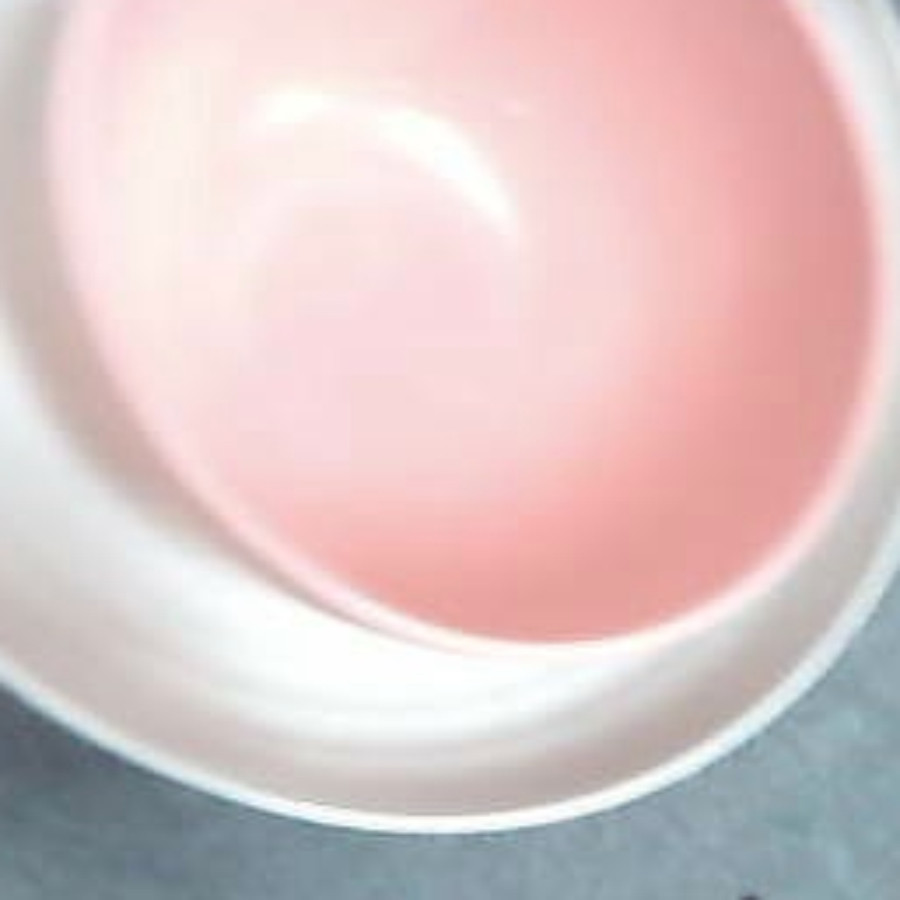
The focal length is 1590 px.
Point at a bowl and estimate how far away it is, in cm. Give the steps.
Location: (467, 204)
Opposite edges: (61, 241), (872, 184)
Apparent size = √((872 − 61)² + (241 − 184)²) = 813 px
True size ≈ 13.6 cm
Depth = focal length × true size / apparent size = 1590 × 13.6 / 813 = 26.6 cm
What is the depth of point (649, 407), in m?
0.283
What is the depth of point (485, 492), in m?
0.274
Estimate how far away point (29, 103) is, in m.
0.256
